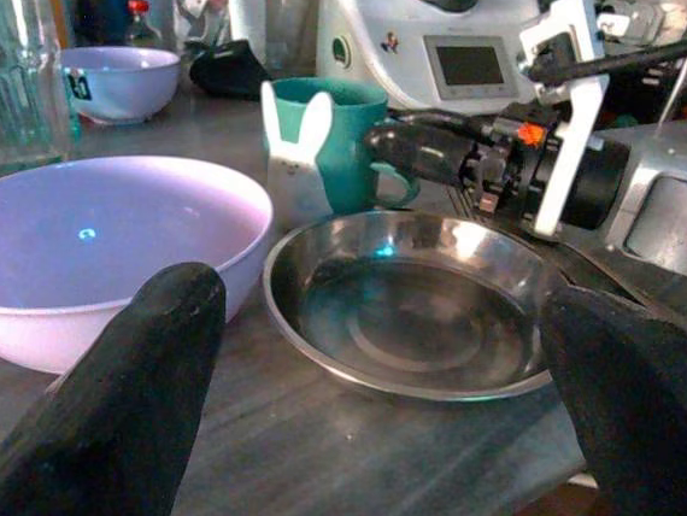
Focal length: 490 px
Input: How far into the scene is the spot at pixel (x=335, y=197), counting from the camera? No need to be exact.
Output: 318 mm.
Input: What's the range from the camera to the spot at pixel (x=272, y=463)? No need to be exact.
Output: 187 mm.
Input: Between the spot at pixel (x=553, y=363) and the spot at pixel (x=522, y=502), which is nearer the lens?
Output: The spot at pixel (x=553, y=363).
Input: Checking: how far is the spot at pixel (x=610, y=403) from my camera right now? No need to be exact.
Output: 77 mm.
Input: Say how far the spot at pixel (x=335, y=197) is from the spot at pixel (x=670, y=170). No need to be exact.
Output: 182 mm.
Input: camera-to-spot at pixel (x=97, y=179) minus camera-to-spot at pixel (x=670, y=170)? No need to be exact.
Output: 37 mm.
